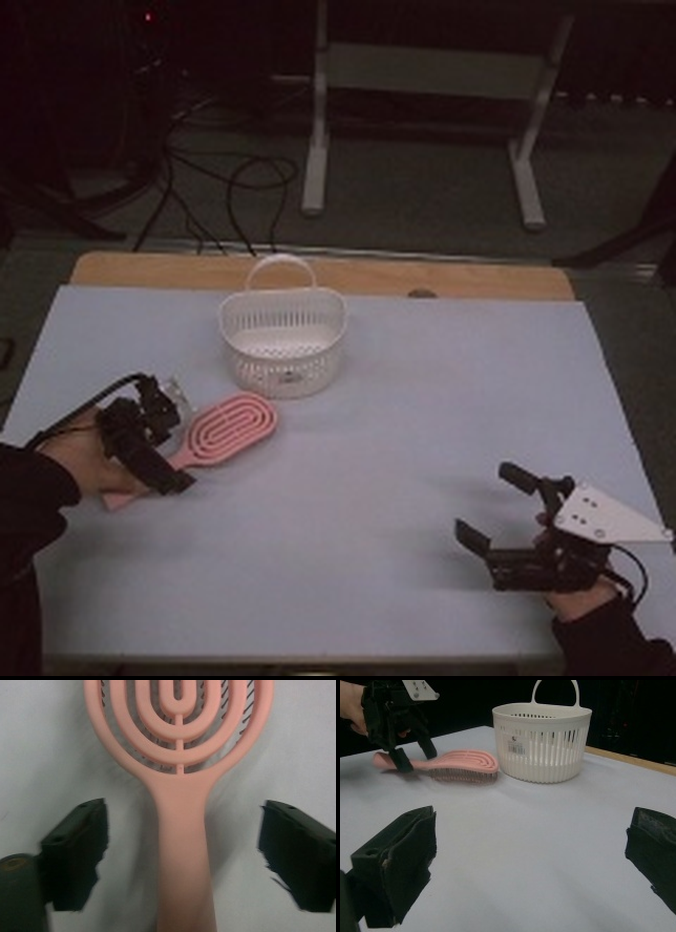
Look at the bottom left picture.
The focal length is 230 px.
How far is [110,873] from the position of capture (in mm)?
118

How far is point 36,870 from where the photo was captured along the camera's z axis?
61 millimetres

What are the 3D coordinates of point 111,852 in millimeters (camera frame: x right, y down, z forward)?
(-29, 24, 119)

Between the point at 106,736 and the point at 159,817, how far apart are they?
3.9 cm

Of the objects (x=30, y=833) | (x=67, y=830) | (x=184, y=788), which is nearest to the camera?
(x=67, y=830)

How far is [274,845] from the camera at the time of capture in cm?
8.4

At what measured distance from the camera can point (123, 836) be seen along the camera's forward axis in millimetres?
119

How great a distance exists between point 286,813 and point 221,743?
0.036 meters

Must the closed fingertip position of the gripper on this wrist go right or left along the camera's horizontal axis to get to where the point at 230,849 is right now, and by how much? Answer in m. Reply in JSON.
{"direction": "right", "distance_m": 0.026}

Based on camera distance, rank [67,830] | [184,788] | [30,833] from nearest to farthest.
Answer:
[67,830] < [184,788] < [30,833]

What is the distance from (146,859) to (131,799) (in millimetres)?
32

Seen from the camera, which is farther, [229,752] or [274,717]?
[274,717]

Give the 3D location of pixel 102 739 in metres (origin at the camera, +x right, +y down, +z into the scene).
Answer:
(-0.026, -0.027, 0.091)

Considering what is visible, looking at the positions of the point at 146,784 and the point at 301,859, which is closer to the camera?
the point at 301,859

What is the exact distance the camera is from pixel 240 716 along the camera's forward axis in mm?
93

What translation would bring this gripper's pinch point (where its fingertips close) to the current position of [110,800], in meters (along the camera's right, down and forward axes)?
(-0.037, -0.011, 0.005)

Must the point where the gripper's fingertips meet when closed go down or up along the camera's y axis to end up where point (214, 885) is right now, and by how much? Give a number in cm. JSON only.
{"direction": "down", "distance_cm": 3.4}

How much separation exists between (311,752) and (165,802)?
0.294 ft

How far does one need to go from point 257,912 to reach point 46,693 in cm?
16.2

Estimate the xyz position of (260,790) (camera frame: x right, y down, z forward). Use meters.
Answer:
(0.050, -0.008, 0.123)

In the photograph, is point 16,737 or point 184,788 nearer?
point 184,788

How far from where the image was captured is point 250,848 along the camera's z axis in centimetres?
12.2

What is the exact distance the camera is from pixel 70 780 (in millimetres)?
118

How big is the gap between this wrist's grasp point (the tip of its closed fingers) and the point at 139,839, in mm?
25

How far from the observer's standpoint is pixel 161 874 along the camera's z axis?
83 mm

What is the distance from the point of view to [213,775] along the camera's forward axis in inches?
3.68

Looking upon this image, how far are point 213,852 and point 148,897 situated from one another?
0.041 m
